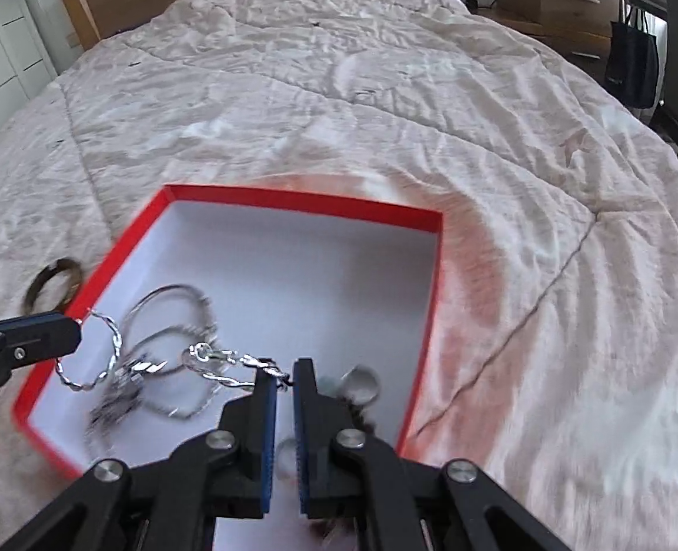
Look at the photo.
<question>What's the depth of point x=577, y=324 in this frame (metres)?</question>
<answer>0.173 metres</answer>
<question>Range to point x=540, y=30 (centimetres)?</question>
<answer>101.8 centimetres</answer>
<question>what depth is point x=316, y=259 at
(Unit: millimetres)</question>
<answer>234 millimetres</answer>
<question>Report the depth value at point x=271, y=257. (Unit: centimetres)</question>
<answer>23.8 centimetres</answer>
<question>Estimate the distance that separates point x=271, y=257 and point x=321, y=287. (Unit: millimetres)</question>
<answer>42 millimetres</answer>
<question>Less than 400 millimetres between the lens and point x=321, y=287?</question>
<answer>Yes</answer>
